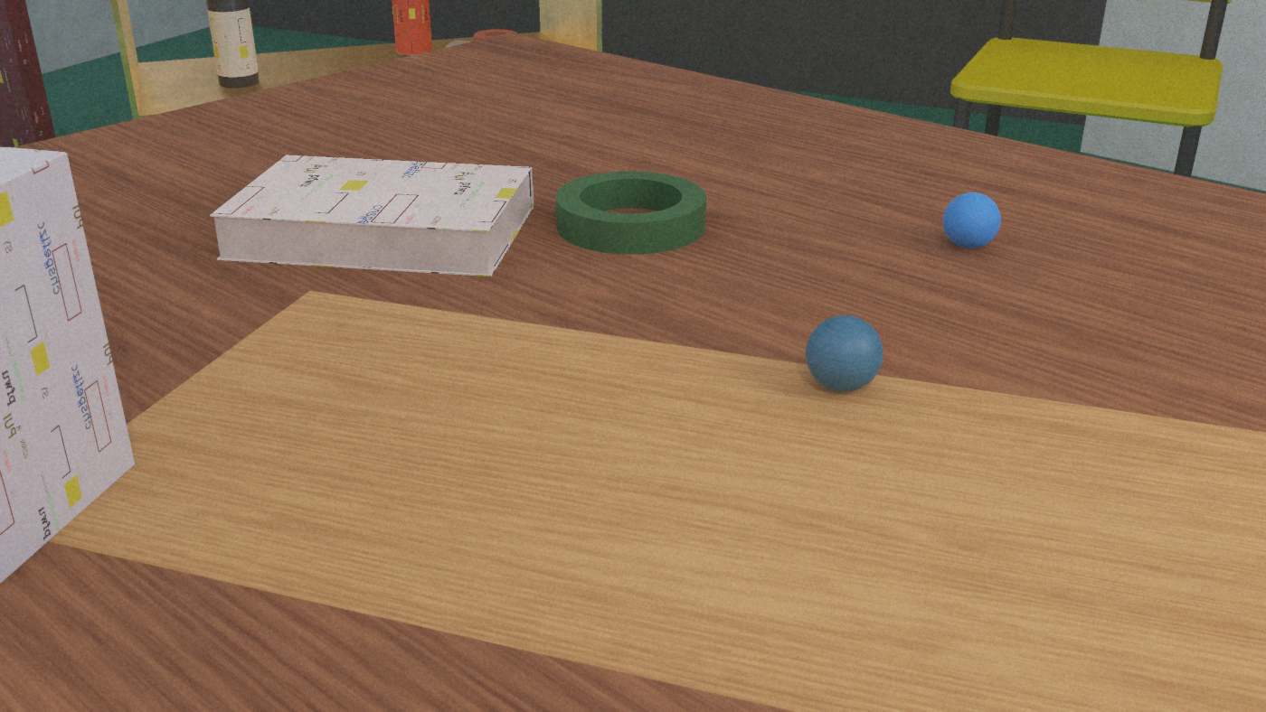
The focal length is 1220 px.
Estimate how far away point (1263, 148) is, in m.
2.988
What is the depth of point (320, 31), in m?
4.540
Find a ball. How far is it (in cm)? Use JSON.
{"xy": [971, 220], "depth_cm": 85.3}
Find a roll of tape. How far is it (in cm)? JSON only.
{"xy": [630, 228], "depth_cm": 85.7}
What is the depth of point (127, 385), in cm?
69.3
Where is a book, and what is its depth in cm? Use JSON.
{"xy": [377, 215], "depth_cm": 84.1}
